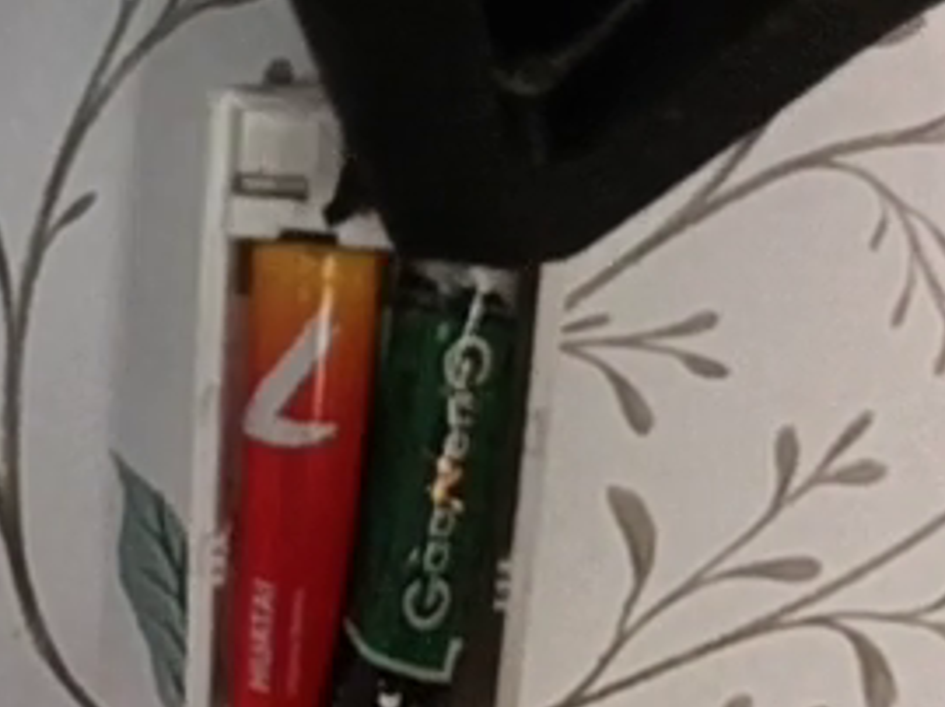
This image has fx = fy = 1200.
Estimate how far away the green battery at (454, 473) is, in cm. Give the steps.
Physical span ≈ 1.1 cm
Edge pixels: (368, 464), (507, 480)
Span in the image = √((507 − 368)² + (480 − 464)²) = 140 px
Depth = focal length × physical span / span in the image = 1200 × 1.1 / 140 = 9.4 cm
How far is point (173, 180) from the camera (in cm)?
11.4
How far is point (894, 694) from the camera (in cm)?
11.5
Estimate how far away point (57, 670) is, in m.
0.120
